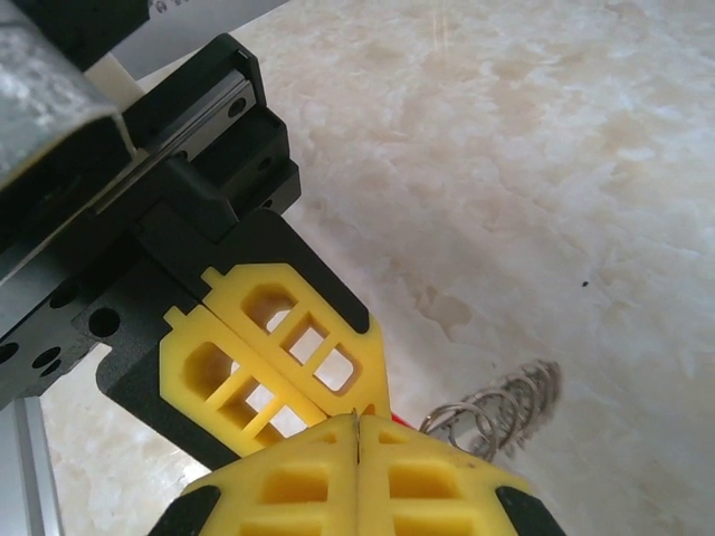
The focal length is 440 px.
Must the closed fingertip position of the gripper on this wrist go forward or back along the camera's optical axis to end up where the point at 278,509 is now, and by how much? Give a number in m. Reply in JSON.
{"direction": "back", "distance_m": 0.034}

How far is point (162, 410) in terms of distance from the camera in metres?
0.094

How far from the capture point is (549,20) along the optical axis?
46.6cm

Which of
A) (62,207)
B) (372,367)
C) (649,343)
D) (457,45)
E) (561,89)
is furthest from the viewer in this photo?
(457,45)

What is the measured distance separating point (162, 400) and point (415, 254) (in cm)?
25.7

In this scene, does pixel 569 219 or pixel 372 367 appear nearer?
pixel 372 367

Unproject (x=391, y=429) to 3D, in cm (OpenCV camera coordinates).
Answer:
(0.6, 2.9, 8.2)

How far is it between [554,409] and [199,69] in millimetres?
249

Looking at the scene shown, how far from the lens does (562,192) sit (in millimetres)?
338

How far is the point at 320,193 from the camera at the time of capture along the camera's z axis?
1.275 feet

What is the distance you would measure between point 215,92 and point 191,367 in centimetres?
6.7

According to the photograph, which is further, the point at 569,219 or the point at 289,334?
the point at 569,219

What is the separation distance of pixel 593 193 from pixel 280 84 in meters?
0.350

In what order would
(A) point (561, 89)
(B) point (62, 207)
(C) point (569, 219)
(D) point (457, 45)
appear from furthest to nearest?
(D) point (457, 45) → (A) point (561, 89) → (C) point (569, 219) → (B) point (62, 207)

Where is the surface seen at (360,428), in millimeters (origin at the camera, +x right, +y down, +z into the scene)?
(0, 29, 83)

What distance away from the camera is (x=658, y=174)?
329mm

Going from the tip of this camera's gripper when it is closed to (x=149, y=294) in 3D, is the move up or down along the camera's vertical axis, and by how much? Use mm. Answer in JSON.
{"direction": "up", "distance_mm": 31}

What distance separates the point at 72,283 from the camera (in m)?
0.093

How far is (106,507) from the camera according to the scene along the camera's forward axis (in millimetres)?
271

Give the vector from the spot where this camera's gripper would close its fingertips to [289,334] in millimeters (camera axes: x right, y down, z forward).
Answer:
(-16, -21, 9)

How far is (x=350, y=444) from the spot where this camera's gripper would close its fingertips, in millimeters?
18

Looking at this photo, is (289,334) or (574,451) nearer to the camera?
(289,334)

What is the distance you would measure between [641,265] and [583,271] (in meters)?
0.037

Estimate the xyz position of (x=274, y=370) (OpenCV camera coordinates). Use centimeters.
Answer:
(-1.9, 2.2, 10.1)

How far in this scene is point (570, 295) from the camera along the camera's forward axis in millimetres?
290

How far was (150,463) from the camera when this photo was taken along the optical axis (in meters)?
0.281
